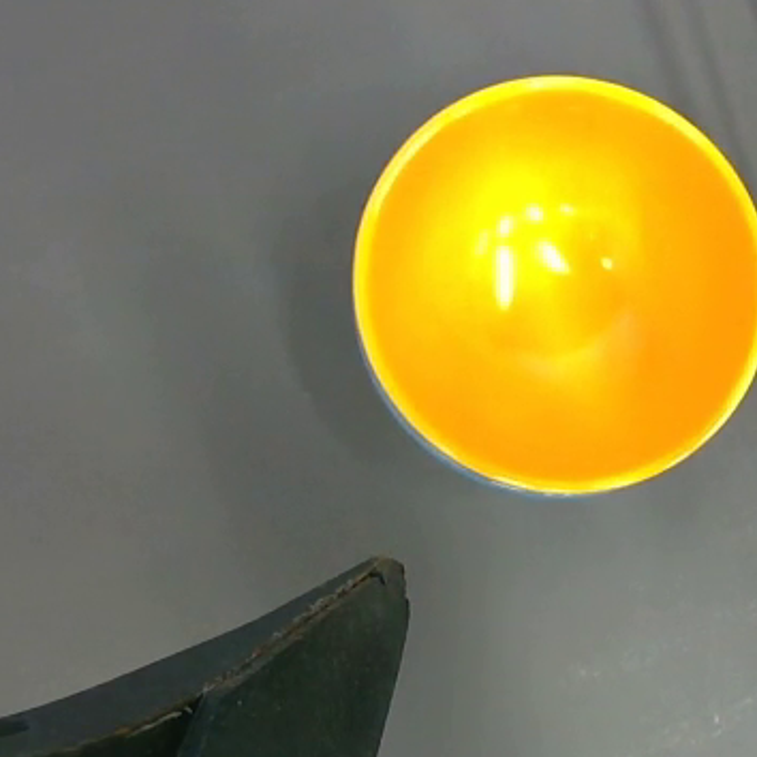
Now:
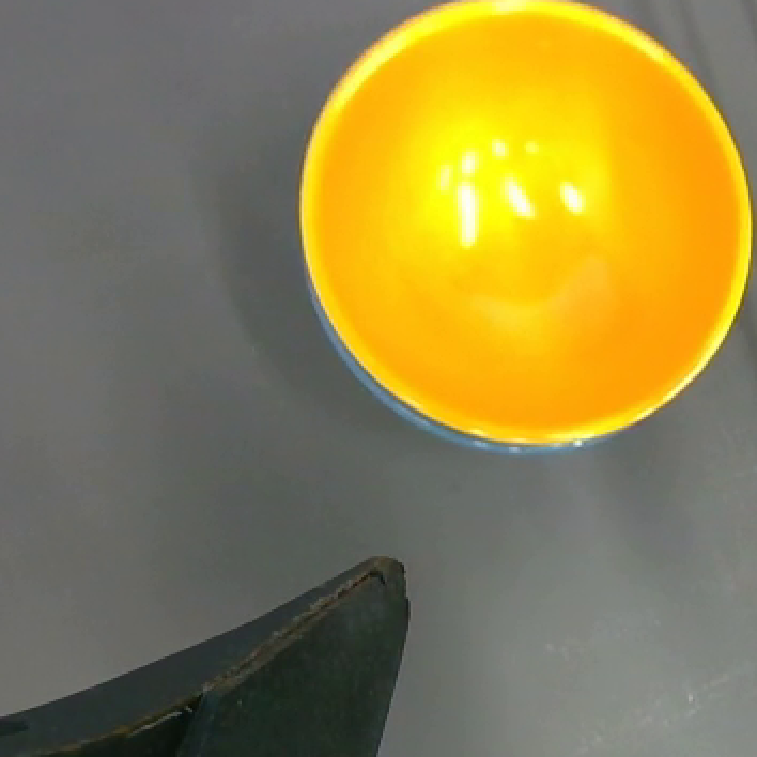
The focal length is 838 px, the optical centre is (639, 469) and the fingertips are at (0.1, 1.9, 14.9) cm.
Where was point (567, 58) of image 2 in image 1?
[598, 130]
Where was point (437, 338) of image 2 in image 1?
[476, 389]
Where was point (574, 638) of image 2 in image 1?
[605, 663]
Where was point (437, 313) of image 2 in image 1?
[476, 365]
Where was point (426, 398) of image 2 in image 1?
[464, 450]
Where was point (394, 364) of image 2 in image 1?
[434, 415]
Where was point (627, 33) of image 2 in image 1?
[653, 107]
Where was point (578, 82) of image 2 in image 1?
[607, 150]
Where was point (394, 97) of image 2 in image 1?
[440, 168]
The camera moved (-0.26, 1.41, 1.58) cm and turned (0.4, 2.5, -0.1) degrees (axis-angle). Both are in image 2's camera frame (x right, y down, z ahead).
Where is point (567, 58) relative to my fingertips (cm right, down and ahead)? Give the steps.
In image 1: (598, 130)
Lens distortion: small
Without the rotation = (598, 130) rotated by (-0.4, -2.5, 0.1) degrees = (562, 136)
Disparity in y = 136 − 58 = 78 px
Pixels from centre = 136 − 469 = -333 px
Depth = (focal length × move down − pixels from centre × move ahead) / disparity = (838 × 1.41 − (-333) × 1.58) / 78 = (1181.58 − (-526.14)) / 78 = 1707.72 / 78 = 21.9 cm
Right of the camera = (x − centre x) × depth / focal length = (567 − 639) × 21.9 / 838 = -1.9 cm
Down from the camera = (y − centre y) × depth / focal length = (58 − 469) × 21.9 / 838 = -10.7 cm
From the fingertips = (right, down, depth) − fingertips = (-1.9, -10.7, 21.9) − (0.1, 1.9, 14.9) = (-2.0, -12.6, 7.0) cm
Would closing now pinch that exact spot? no
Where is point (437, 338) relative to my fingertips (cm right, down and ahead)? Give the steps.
In image 1: (476, 389)
Lens distortion: small
Without the rotation = (476, 389) rotated by (-0.4, -2.5, 0.1) degrees = (438, 394)
Disparity in y = 394 − 338 = 56 px
Pixels from centre = 394 − 469 = -75 px
Depth = (focal length × move down − pixels from centre × move ahead) / disparity = (838 × 1.41 − (-75) × 1.58) / 56 = (1181.58 − (-118.5)) / 56 = 1300.08 / 56 = 23.2 cm
Right of the camera = (x − centre x) × depth / focal length = (437 − 639) × 23.2 / 838 = -5.6 cm
Down from the camera = (y − centre y) × depth / focal length = (338 − 469) × 23.2 / 838 = -3.6 cm
From the fingertips = (right, down, depth) − fingertips = (-5.6, -3.6, 23.2) − (0.1, 1.9, 14.9) = (-5.7, -5.5, 8.3) cm
Would closing now pinch that exact spot? no
